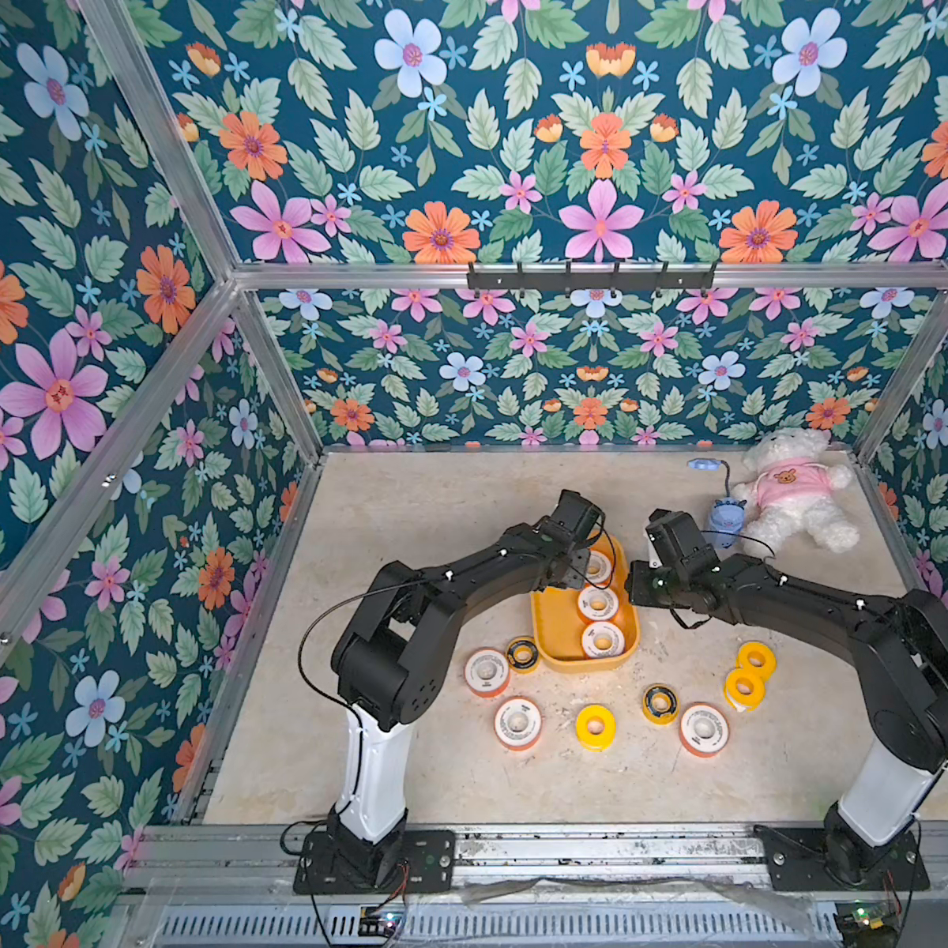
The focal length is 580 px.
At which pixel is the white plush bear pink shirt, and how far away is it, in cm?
(791, 486), 105.9 cm
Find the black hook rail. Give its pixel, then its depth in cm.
(517, 281), 93.7 cm
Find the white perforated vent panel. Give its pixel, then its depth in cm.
(626, 927), 71.2 cm
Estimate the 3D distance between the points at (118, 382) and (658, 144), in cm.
78.8
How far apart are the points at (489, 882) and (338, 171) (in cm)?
99.4
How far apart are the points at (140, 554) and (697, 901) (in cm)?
85.9
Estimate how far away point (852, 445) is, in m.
1.25
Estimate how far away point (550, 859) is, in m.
0.77
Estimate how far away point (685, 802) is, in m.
0.80
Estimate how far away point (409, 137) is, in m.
0.80
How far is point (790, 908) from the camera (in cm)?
70.9
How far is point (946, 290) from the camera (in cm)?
95.7
